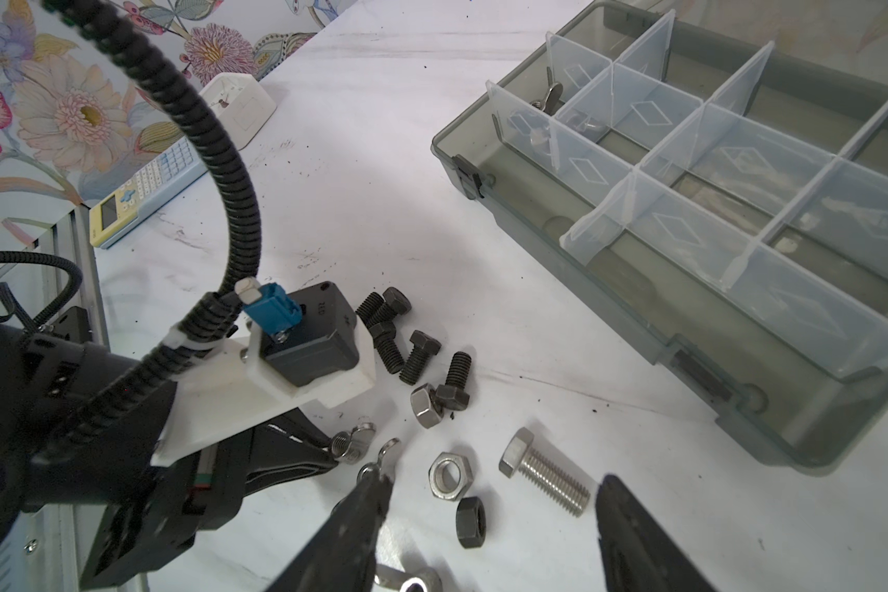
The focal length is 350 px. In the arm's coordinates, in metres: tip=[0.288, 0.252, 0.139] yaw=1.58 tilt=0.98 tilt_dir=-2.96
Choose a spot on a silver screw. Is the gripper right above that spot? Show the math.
Silver screw: at (521, 460)
Spot straight below the gripper: (538, 493)
Error right in the picture ≈ -0.006 m
Error up in the picture ≈ 0.015 m
Picture right, in the arm's axes = (cos(yaw), sin(yaw)) = (cos(1.58), sin(1.58)) = (-0.009, 1.000)
Picture up, in the arm's axes = (-sin(yaw), cos(yaw)) = (-1.000, -0.009)
Move = error right × picture right + error up × picture up = -0.006 × (-0.009, 1.000) + 0.015 × (-1.000, -0.009) = (-0.015, -0.006) m
New position = tip + move = (0.288, 0.252) + (-0.015, -0.006) = (0.273, 0.246) m
Length of the move = √((-0.015)² + (-0.006)²) = 0.016 m
Lined up (within 0.02 m)? 0.016 < 0.02, so yes
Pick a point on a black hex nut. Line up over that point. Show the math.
Black hex nut: at (469, 518)
Spot straight below the gripper: (538, 493)
Error right in the picture ≈ -0.036 m
Error up in the picture ≈ -0.011 m
Picture right, in the arm's axes = (cos(yaw), sin(yaw)) = (cos(1.58), sin(1.58)) = (-0.009, 1.000)
Picture up, in the arm's axes = (-sin(yaw), cos(yaw)) = (-1.000, -0.009)
Move = error right × picture right + error up × picture up = -0.036 × (-0.009, 1.000) + (-0.011) × (-1.000, -0.009) = (0.011, -0.036) m
New position = tip + move = (0.288, 0.252) + (0.011, -0.036) = (0.299, 0.216) m
Length of the move = √(0.011² + (-0.036)²) = 0.038 m
Already lined up (within 0.02 m)? 0.038 ≥ 0.02, so no
